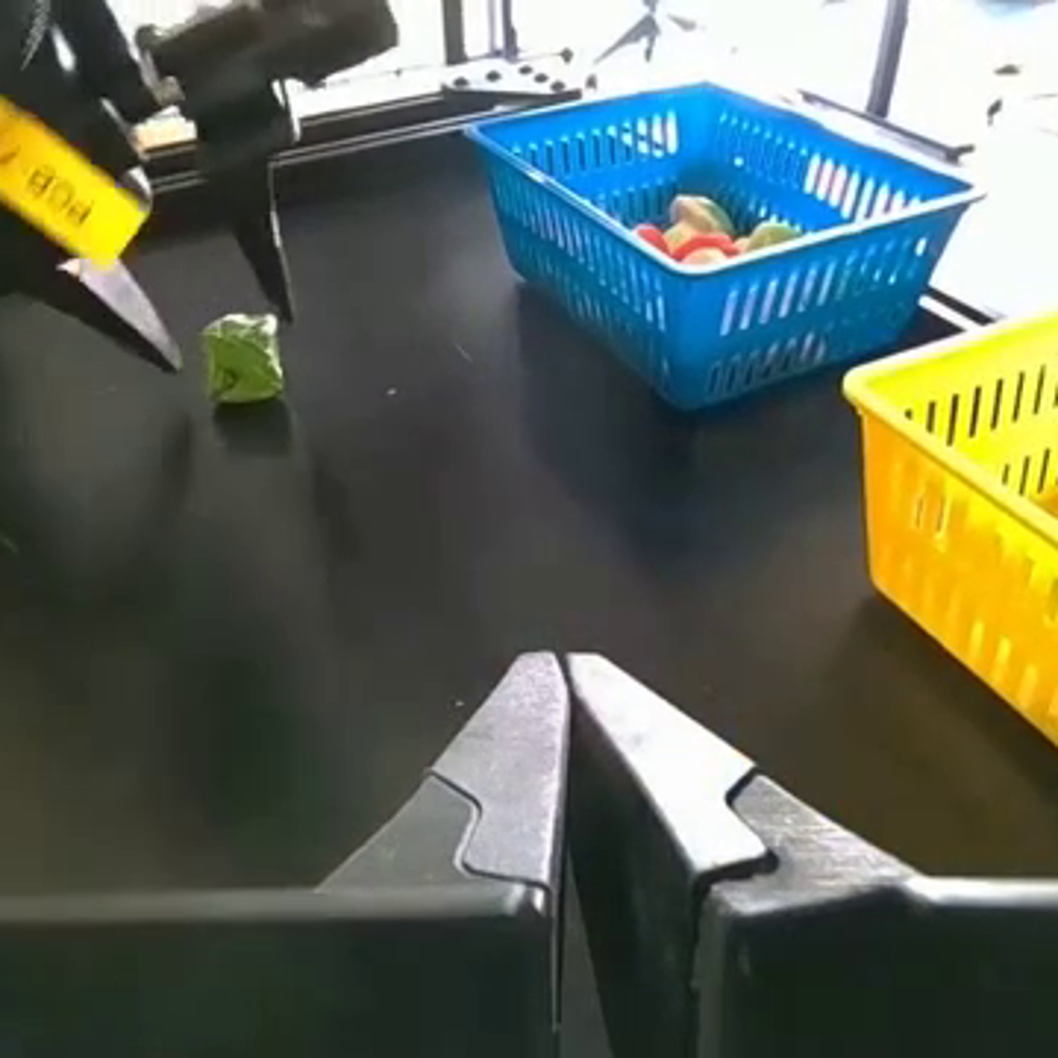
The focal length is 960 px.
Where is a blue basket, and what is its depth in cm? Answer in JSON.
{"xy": [733, 192], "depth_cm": 39.2}
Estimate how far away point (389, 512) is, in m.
0.282
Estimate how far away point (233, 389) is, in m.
0.332
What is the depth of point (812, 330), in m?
0.300
